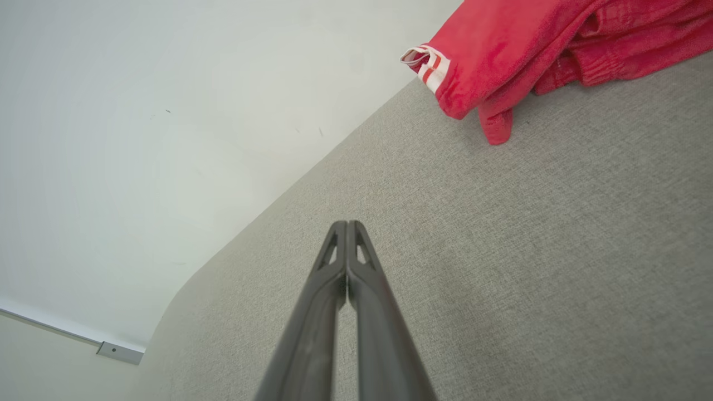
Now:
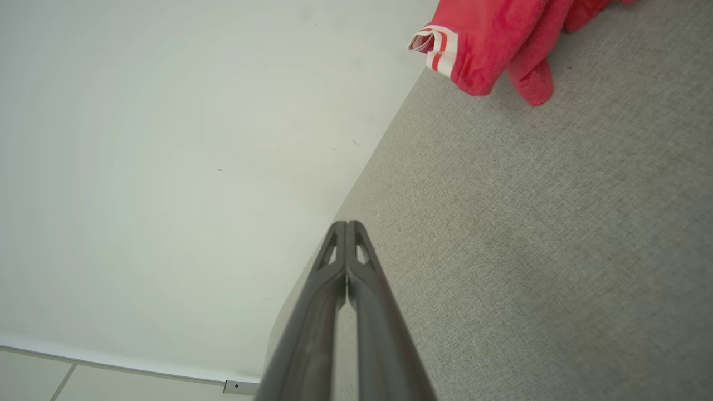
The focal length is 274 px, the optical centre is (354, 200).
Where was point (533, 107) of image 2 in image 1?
[490, 145]
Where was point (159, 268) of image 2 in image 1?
[60, 199]
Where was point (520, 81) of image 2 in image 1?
[487, 119]
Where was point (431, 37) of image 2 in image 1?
[426, 54]
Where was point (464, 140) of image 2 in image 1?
[425, 156]
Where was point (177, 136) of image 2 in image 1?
[131, 59]
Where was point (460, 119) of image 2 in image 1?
[427, 138]
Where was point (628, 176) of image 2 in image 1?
[548, 219]
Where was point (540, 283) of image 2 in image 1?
[456, 292]
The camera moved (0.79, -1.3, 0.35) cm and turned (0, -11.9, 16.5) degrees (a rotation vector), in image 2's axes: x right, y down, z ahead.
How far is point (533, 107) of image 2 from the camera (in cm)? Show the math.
Match in image 1: (490, 145)
Lens distortion: small
Without the rotation = (490, 145) rotated by (0, 11.9, -16.5) degrees = (544, 88)
Parallax in y = 88 - 107 = -19 px
Pixels from centre = 88 - 200 = -112 px
Depth = (focal length * move down - pixels from centre * move ahead) / parallax = (274 * (-1.3) - (-112) * 0.35) / (-19) = (-356.2 - (-39.2)) / (-19) = -317 / (-19) = 16.7 cm
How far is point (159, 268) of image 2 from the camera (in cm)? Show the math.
Match in image 1: (60, 199)
Lens distortion: too large to triangulate
Depth ~ 72.2 cm
